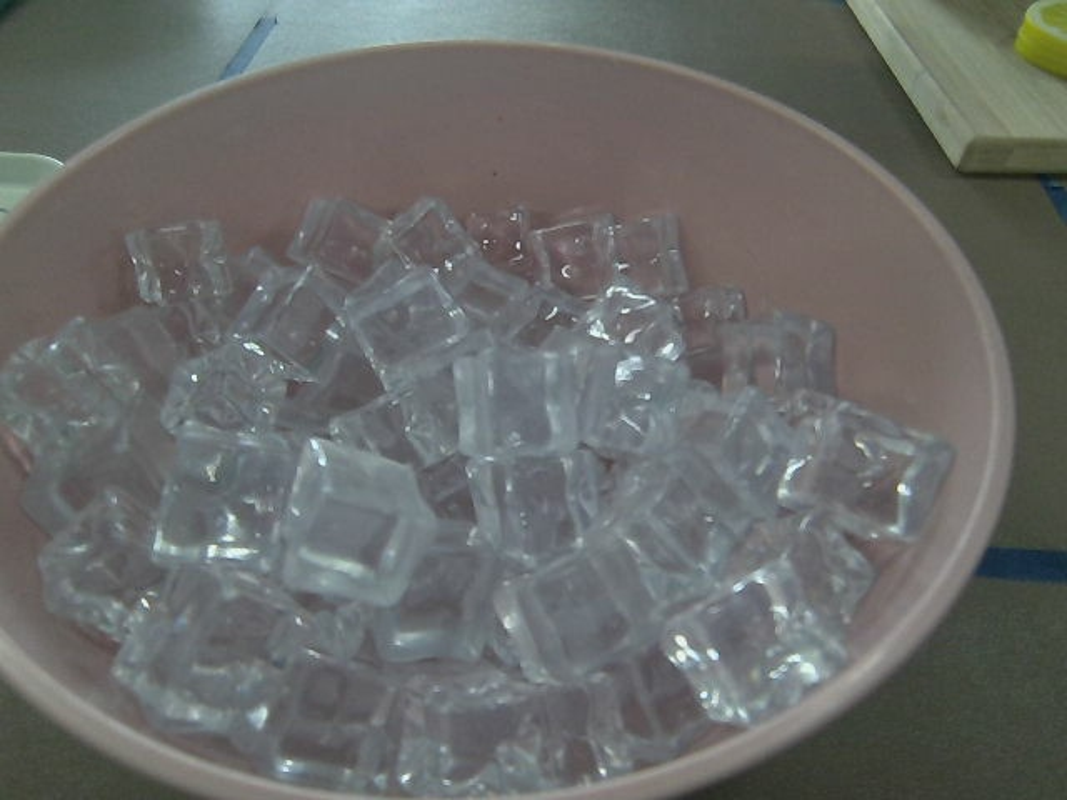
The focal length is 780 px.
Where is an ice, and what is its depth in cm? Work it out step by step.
Location: (357, 529)
Edges: (336, 595), (379, 457)
Size in pixels = √((379 - 336)² + (595 - 457)²) = 145 px
Physical size ≈ 2.6 cm
Distance from the camera = focal length · physical size / size in pixels = 780 · 2.6 / 145 = 14.0 cm
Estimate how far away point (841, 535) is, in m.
0.13
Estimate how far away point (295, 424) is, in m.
0.18
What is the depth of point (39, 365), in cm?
14.1
